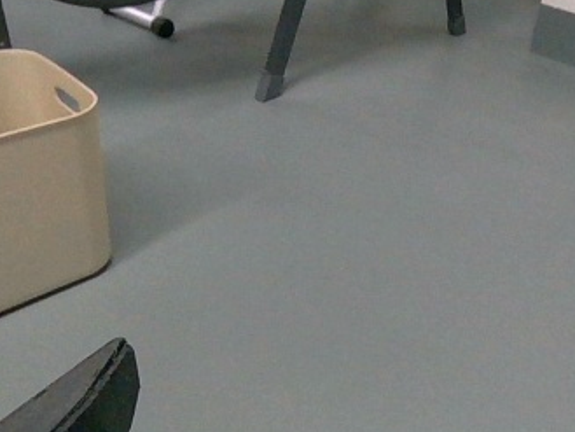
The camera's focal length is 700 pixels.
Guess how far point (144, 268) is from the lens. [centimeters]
From where the picture was taken, point (144, 268) is about 98.9 cm away.

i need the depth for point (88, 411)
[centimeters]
Point (88, 411) lies at roughly 8.5 cm from the camera.

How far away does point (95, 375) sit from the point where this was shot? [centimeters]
From the viewpoint of this photo, point (95, 375) is 8.9 cm away.

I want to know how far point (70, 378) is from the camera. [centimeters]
Point (70, 378) sits 8.7 cm from the camera.

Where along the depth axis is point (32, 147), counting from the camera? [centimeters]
The image puts point (32, 147) at a depth of 83.1 cm.

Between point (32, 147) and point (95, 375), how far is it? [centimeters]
distance from point (95, 375) to point (32, 147) is roughly 79.4 cm

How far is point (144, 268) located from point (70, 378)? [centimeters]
The estimated distance from point (70, 378) to point (144, 268) is 91.9 cm.

